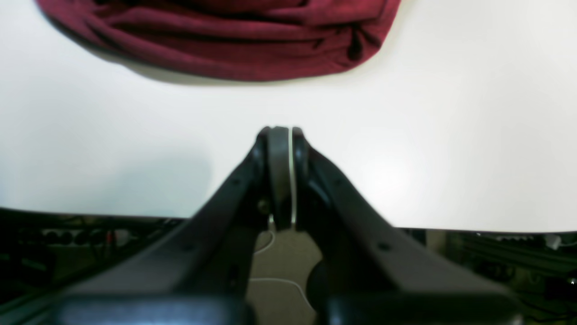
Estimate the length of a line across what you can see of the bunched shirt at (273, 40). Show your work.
Actual size ≈ 20.3 cm
Opposite edges: (86, 40), (383, 40)
Size in pixels = 383 - 86 = 297 px
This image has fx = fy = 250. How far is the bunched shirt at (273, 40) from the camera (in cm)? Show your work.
Depth = focal length * actual size / size in pixels = 250 * 20.3 / 297 = 17.1 cm
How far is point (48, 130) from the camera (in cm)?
14.8
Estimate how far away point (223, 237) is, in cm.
6.3
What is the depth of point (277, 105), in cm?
17.5
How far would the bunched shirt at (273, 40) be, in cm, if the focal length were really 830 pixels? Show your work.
Depth = focal length * actual size / size in pixels = 830 * 20.3 / 297 = 56.7 cm
